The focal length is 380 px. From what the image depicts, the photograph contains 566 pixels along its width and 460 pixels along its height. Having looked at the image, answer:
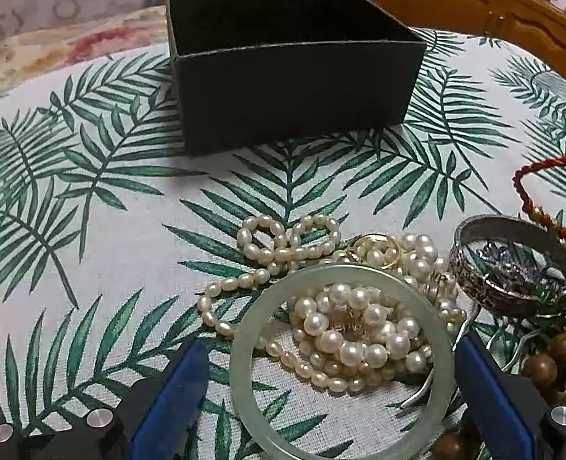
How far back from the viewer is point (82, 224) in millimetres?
159

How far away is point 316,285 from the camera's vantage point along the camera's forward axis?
0.417 ft

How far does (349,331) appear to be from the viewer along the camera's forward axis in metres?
0.12

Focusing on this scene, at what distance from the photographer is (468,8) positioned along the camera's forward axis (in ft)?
4.02

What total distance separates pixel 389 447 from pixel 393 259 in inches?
2.68

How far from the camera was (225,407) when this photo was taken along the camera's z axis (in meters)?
0.11

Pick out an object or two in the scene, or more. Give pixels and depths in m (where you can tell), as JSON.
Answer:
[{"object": "pale green bangle", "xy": [342, 372]}, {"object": "red cord bracelet", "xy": [561, 203]}, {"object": "pearl strands", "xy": [357, 325]}, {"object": "silver bangle", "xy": [515, 274]}, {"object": "wooden bead bracelet", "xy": [561, 356]}, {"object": "leaf-print desk", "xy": [24, 203], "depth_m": 0.166}]

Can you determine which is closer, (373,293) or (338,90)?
(373,293)

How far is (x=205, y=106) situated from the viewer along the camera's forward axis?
0.17 metres

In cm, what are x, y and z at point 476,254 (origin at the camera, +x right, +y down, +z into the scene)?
(8.1, 1.0, 14.4)

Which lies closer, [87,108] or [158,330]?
[158,330]

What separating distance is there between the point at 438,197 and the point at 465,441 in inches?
4.73

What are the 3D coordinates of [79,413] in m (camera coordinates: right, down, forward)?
(-0.073, 0.062, 0.107)

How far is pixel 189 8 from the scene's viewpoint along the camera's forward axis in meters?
0.23

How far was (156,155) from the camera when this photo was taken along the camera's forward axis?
18.9cm

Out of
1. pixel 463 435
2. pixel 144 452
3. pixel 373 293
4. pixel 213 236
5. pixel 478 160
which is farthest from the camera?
pixel 478 160

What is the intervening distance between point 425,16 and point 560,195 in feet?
5.50
